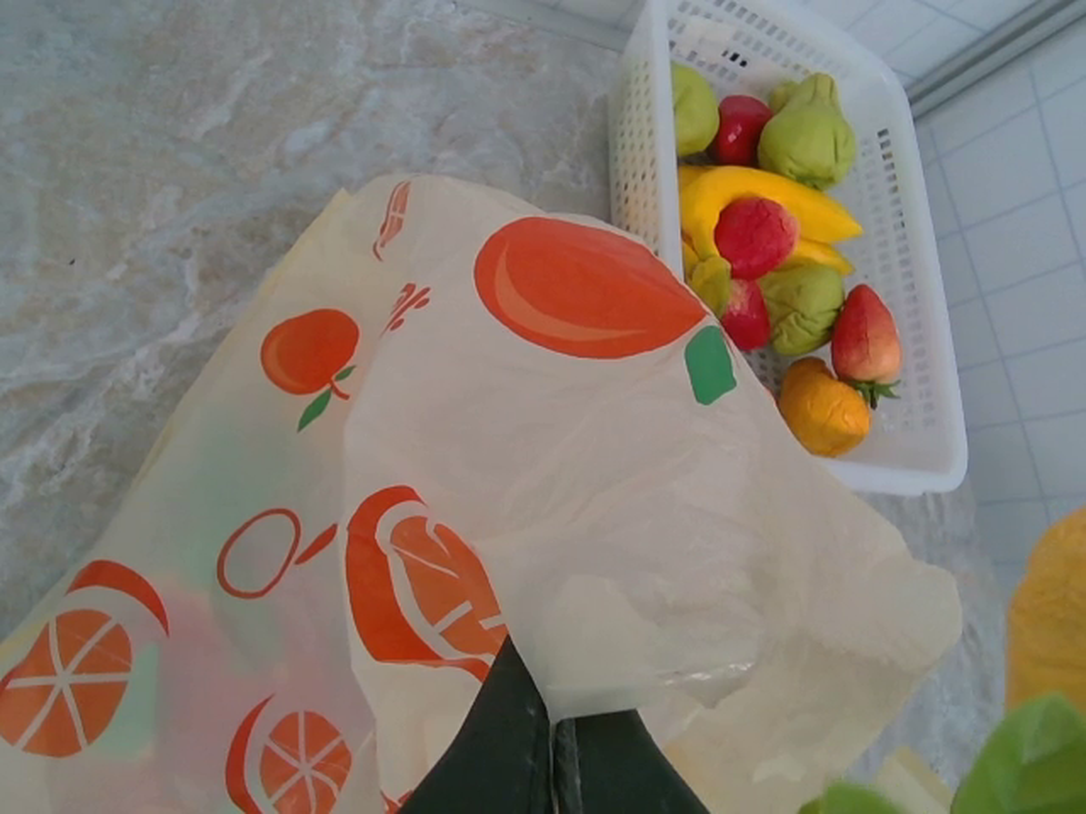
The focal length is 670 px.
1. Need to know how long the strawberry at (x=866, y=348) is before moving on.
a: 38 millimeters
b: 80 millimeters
b
